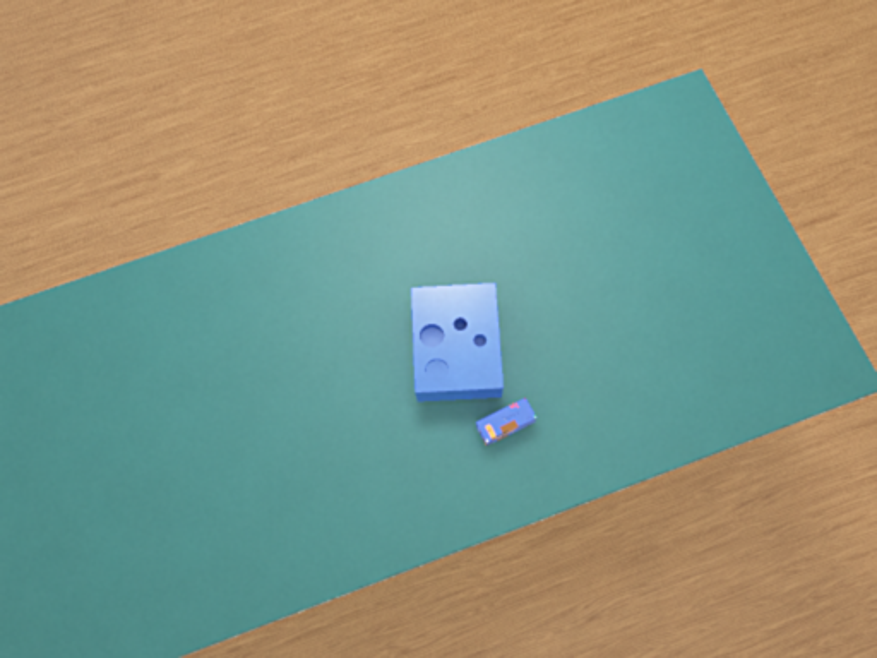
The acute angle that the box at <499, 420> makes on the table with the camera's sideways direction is 26°.
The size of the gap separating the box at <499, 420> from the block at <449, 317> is 0.7 inches.
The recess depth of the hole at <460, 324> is 0.8 inches.
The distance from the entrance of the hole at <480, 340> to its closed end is 0.6 inches.
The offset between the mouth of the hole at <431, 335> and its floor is 0.6 inches.
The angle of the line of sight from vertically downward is 19°.
